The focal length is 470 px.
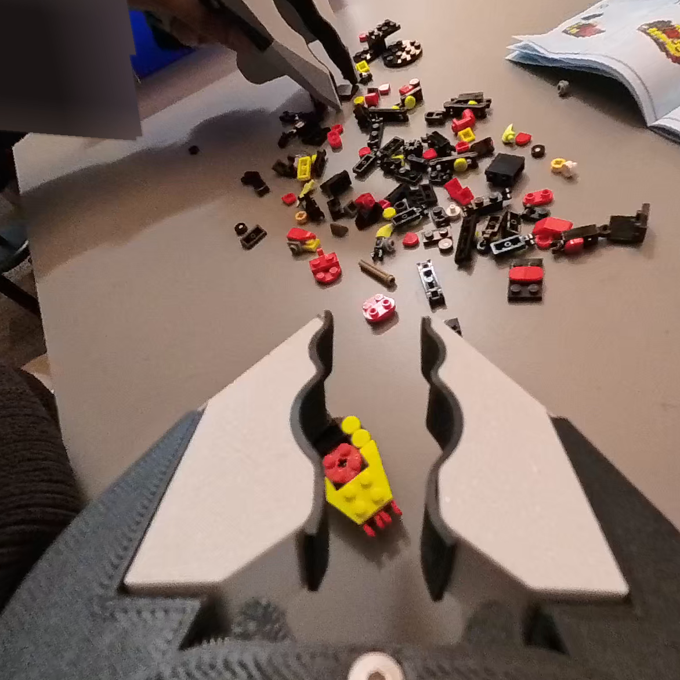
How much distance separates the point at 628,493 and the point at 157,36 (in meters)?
0.454

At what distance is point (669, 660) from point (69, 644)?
0.236ft

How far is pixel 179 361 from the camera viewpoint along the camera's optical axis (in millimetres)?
268

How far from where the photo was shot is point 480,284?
232mm

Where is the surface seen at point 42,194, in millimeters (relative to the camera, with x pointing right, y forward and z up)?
(-251, 429, 122)

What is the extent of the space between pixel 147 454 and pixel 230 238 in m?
0.248

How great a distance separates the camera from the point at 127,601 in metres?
0.062

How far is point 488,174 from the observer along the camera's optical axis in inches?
10.36

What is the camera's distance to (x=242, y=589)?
0.064 m

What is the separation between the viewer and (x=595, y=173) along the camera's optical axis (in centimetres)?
24.8

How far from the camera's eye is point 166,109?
45.1 centimetres

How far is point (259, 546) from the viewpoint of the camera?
6.8 centimetres

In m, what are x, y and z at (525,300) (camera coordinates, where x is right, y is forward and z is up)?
(0.090, 0.218, 0.018)

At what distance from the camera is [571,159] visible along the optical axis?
26.0 centimetres

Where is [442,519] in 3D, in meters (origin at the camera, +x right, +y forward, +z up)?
(0.016, 0.071, -0.028)
